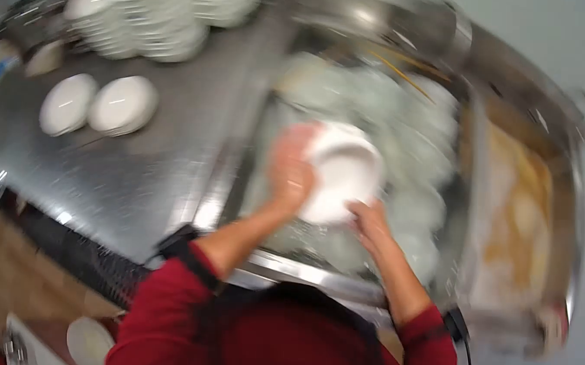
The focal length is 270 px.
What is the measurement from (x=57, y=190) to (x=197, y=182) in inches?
20.09

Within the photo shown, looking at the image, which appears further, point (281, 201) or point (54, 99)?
point (54, 99)

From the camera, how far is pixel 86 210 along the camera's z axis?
545 millimetres

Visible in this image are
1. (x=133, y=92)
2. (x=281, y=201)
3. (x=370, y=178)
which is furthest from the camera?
(x=133, y=92)

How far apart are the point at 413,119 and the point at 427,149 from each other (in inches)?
3.30

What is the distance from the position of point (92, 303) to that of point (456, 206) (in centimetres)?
175.5

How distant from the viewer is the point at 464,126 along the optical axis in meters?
0.56

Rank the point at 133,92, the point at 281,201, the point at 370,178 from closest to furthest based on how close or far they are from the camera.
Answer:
the point at 281,201 < the point at 370,178 < the point at 133,92

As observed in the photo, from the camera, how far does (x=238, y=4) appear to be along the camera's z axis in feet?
1.92

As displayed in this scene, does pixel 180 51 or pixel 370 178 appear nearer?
pixel 370 178

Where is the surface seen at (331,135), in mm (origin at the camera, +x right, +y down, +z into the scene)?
(62, -74, 411)

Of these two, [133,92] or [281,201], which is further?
[133,92]

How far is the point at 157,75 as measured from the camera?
0.63 metres

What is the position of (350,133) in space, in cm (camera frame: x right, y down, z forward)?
(9.7, -8.1, 42.6)

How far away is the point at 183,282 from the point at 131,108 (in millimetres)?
448

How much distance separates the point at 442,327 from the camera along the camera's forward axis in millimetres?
331

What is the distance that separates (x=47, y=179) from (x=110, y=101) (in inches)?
13.88

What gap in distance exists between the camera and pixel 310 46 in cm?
61.5

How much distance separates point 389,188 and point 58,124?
2.848 ft

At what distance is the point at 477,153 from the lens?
1.758 ft

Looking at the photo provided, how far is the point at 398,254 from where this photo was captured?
16.35 inches

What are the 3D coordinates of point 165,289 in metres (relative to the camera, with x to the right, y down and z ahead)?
(-0.153, 0.130, 0.277)

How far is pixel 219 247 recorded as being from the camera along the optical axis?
332 millimetres
